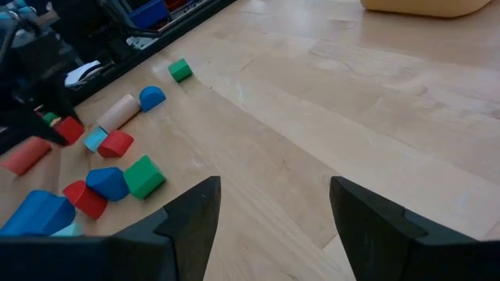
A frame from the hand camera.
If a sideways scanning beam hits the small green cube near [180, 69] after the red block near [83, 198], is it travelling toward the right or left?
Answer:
right
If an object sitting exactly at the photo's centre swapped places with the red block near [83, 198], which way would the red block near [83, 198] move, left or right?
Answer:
right
